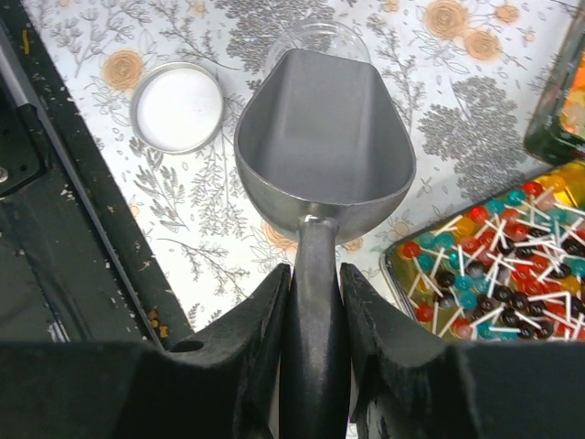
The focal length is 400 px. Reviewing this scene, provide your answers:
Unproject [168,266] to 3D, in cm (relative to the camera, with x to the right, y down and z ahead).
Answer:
(-10.7, 4.1, 35.1)

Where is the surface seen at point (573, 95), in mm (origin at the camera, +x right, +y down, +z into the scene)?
(241, -106, 321)

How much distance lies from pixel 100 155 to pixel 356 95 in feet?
0.854

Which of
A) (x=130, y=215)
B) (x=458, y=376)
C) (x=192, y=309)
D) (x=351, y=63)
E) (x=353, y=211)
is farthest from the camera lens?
(x=130, y=215)

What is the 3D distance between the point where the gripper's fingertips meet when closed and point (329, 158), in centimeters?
7.7

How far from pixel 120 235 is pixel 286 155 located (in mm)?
229

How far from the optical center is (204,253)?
35.0 cm

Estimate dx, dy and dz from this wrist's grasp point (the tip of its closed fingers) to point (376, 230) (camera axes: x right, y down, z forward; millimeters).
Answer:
(63, -10, 187)

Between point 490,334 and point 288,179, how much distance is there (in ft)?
0.729

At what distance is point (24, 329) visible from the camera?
1.162ft

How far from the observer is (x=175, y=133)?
1.201ft

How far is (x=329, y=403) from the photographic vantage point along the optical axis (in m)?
0.094

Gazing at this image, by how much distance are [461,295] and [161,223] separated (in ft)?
0.860

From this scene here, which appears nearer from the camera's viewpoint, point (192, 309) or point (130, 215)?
point (192, 309)

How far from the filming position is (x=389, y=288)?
32.7 cm

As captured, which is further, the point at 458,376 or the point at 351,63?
the point at 351,63

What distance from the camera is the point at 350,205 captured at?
146mm

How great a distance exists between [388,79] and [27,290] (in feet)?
1.214

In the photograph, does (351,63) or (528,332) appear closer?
(351,63)

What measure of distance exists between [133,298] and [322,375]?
0.992ft

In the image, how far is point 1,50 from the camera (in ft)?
1.312

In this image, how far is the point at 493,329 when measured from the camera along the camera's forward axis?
300mm

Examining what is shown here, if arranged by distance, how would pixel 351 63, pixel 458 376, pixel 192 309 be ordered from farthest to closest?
pixel 192 309 > pixel 351 63 > pixel 458 376

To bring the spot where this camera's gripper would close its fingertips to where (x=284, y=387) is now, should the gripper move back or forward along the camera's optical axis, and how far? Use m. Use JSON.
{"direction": "back", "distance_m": 0.050}

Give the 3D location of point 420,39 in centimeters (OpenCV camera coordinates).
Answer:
(11.7, -16.4, 35.4)

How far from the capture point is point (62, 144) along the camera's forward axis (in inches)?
15.15

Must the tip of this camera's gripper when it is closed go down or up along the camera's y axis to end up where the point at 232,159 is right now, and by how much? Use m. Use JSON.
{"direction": "up", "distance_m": 0.074}
